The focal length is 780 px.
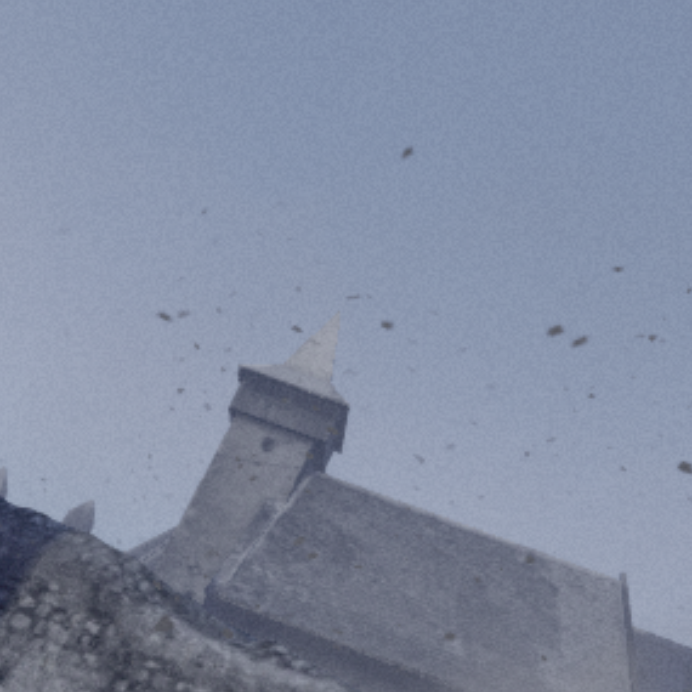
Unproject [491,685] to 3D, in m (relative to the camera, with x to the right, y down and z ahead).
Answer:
(4.43, 10.00, 22.52)

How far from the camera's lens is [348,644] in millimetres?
22448

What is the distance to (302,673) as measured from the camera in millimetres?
5567

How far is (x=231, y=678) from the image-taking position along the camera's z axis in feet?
17.8

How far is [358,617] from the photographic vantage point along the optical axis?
78.2 feet

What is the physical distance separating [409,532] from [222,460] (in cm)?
721

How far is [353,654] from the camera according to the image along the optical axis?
2291cm

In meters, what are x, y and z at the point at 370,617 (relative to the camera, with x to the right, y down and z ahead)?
(0.92, 8.36, 23.94)

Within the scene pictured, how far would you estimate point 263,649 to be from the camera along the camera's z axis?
18.9 feet

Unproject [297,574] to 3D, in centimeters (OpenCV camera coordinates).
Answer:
(-134, 723, 2493)

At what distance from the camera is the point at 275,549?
84.3 ft

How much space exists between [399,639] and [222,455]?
30.5 ft

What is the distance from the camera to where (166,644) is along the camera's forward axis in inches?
219

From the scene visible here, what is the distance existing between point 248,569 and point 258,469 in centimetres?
442

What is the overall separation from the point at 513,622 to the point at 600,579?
198 inches

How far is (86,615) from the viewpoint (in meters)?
5.71

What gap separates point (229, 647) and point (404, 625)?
64.5 feet

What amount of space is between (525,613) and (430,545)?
160 inches
